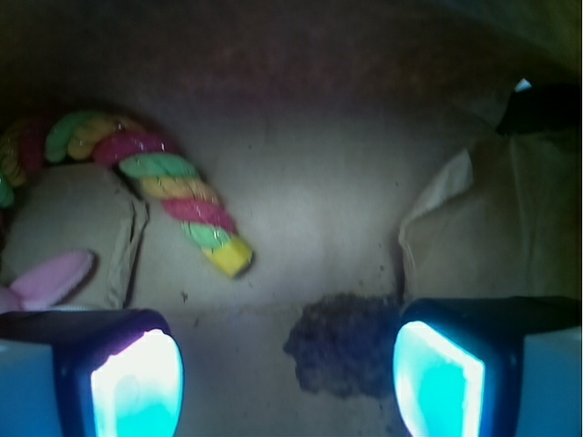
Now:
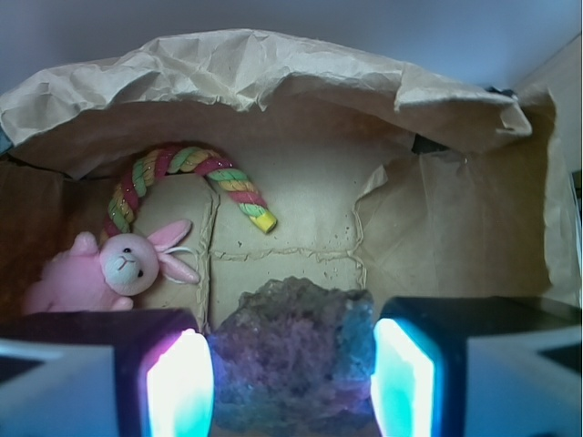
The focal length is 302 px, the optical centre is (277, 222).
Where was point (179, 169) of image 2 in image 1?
[67, 155]
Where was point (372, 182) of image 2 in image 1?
[443, 185]
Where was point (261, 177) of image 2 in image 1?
[226, 173]
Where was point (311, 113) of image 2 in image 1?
[324, 42]
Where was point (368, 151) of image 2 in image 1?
[421, 128]
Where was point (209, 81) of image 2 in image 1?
out of view
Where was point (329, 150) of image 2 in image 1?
[351, 125]
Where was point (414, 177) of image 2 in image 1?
[501, 178]
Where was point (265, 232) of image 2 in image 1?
[231, 276]
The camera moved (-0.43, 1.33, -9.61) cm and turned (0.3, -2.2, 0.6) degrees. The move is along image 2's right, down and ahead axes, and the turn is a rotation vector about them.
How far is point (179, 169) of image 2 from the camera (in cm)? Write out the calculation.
Same point in image 1: (67, 155)
Lens distortion: too large to triangulate
Estimated depth ~ 20.0 cm
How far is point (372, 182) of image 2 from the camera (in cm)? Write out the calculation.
Same point in image 1: (443, 185)
Lens distortion: small
Corrected for the turn = (443, 185) rotated by (-0.3, 2.2, -0.6) degrees = (458, 184)
Shift in x = 458 - 372 = 86 px
Pixels from centre = 458 - 277 = 181 px
Depth = (focal length * move right - pixels from centre * move ahead) / shift = (302 * (-0.43) - 181 * (-9.61)) / 86 = (-129.86 - (-1739.41)) / 86 = 1609.55 / 86 = 18.7 cm
